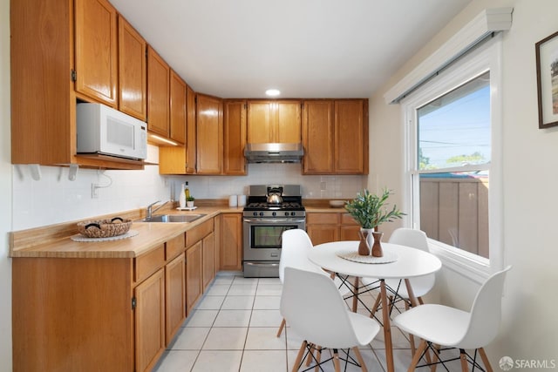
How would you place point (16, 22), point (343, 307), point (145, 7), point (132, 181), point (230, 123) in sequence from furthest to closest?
1. point (230, 123)
2. point (132, 181)
3. point (145, 7)
4. point (16, 22)
5. point (343, 307)

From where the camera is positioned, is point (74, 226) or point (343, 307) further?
point (74, 226)

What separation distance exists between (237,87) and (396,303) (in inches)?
120

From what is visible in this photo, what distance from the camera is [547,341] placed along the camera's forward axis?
129 centimetres

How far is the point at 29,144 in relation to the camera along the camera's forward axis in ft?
4.79

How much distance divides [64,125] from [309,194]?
10.3 feet

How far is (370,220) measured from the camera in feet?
5.91

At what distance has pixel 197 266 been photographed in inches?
101

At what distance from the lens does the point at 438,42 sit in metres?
2.11

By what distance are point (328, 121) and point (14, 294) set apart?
3482mm

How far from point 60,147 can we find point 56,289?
769 millimetres

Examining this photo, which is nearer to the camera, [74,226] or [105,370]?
[105,370]

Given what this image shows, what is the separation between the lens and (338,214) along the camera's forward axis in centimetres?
356

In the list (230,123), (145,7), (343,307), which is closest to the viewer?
(343,307)

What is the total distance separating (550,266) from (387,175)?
6.43 feet

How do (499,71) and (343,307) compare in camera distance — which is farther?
(499,71)

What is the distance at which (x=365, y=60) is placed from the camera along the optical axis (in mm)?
2566

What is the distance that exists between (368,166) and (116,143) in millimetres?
3096

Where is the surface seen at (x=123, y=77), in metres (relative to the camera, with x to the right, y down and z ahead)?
(-1.10, -0.76, 1.87)

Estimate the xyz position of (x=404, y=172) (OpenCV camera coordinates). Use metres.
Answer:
(1.29, -0.14, 2.73)

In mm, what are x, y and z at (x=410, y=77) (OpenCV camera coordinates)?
(1144, -942, 2316)

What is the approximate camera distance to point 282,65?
2660mm

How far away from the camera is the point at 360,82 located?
314 centimetres
